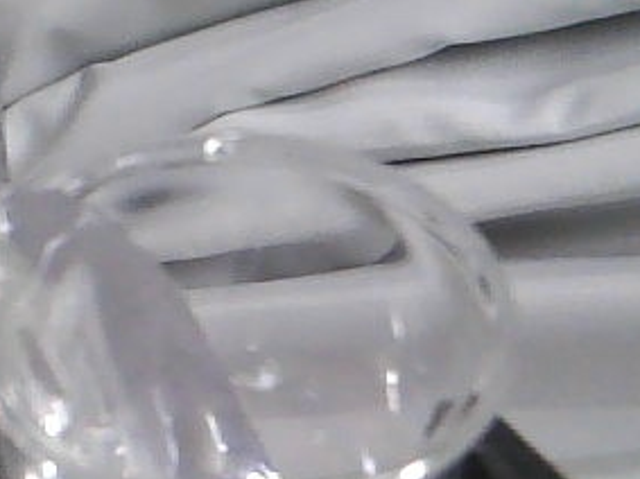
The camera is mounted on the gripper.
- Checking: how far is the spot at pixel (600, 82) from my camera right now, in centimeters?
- 51.2 centimetres.
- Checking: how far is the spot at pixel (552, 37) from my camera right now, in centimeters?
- 52.8 centimetres.
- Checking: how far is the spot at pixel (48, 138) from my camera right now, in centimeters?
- 60.4 centimetres.
